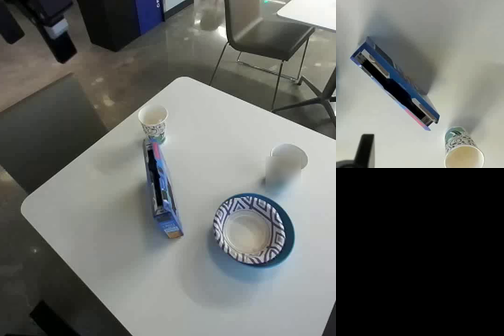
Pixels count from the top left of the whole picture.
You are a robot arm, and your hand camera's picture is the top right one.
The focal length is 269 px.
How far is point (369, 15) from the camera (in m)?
0.572
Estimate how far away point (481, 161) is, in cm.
61.0
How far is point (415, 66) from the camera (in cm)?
61.9
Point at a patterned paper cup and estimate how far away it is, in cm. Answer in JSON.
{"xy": [461, 145], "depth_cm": 60.8}
